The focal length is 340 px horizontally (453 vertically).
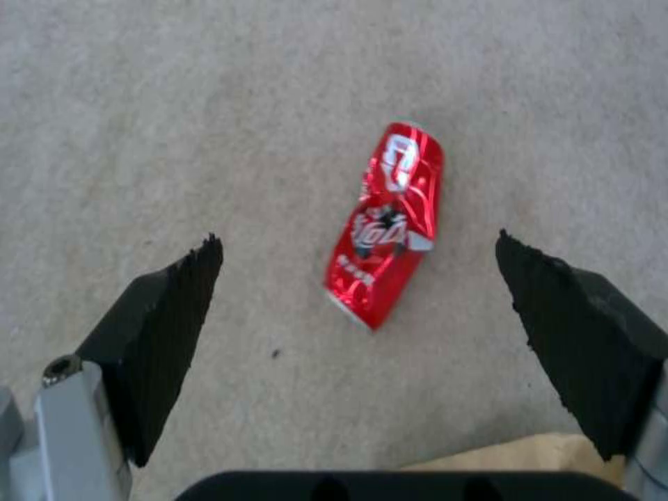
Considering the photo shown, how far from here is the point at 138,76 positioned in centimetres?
43.3

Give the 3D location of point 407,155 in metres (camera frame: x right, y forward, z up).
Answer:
(0.063, 0.285, 0.060)

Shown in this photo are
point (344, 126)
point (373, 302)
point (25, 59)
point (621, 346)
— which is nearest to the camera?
point (621, 346)

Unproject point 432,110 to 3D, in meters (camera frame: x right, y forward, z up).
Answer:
(0.103, 0.347, 0.108)

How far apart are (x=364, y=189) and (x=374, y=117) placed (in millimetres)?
85

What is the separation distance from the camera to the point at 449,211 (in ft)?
1.034

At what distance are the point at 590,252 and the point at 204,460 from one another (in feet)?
1.168

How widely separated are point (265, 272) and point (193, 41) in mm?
267

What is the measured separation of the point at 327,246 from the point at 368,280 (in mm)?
75

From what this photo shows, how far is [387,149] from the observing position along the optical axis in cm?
29.4

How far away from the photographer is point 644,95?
0.315 meters

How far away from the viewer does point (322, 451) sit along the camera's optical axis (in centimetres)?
27.8

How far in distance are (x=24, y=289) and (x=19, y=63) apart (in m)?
0.275

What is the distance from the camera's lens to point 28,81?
1.531 feet

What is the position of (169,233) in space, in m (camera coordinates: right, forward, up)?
(-0.172, 0.359, 0.014)

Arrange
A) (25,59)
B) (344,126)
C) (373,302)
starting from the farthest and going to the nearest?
(25,59) → (344,126) → (373,302)

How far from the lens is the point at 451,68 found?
1.172 feet

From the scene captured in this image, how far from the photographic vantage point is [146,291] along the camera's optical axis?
0.089 metres

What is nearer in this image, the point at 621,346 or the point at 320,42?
the point at 621,346

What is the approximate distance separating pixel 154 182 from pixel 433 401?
337 mm

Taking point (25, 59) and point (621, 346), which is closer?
point (621, 346)

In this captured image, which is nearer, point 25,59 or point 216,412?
point 216,412

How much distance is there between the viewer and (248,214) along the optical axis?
0.349m
